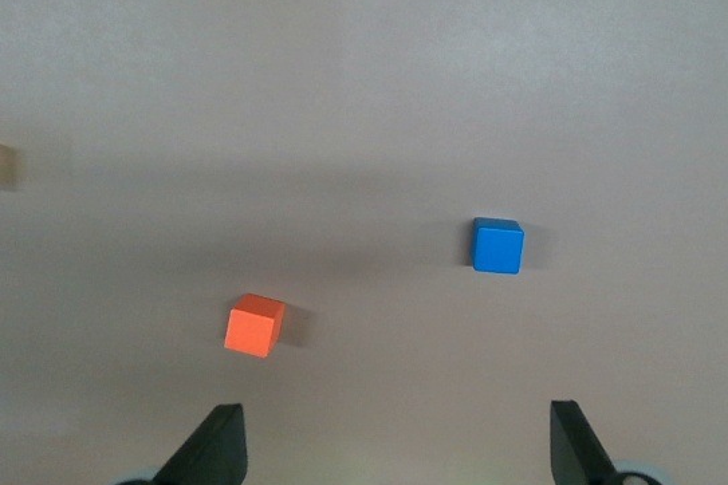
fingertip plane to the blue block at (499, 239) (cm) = 39
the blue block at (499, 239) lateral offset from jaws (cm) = 9 to the right
